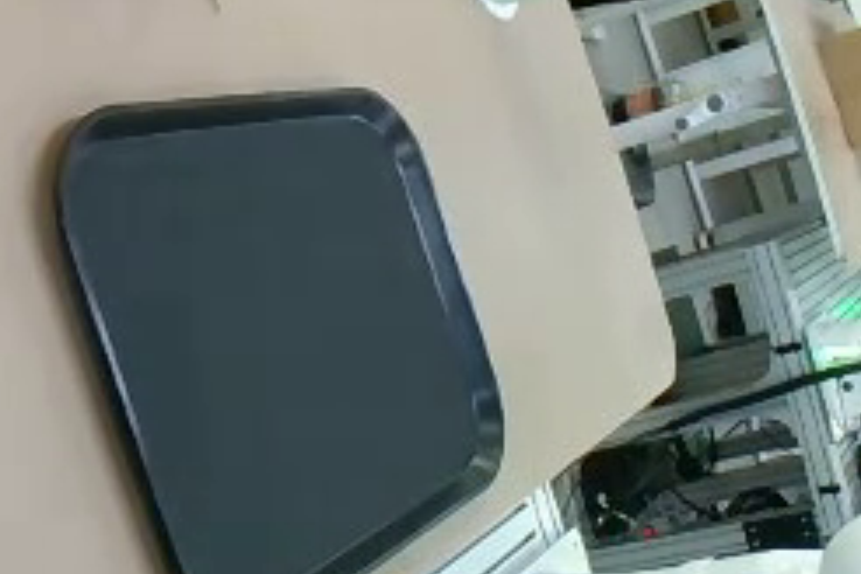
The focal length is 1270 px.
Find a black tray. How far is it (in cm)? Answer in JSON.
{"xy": [288, 341], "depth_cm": 67.3}
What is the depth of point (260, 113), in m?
0.684
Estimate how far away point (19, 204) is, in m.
0.534
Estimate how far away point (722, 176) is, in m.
2.857
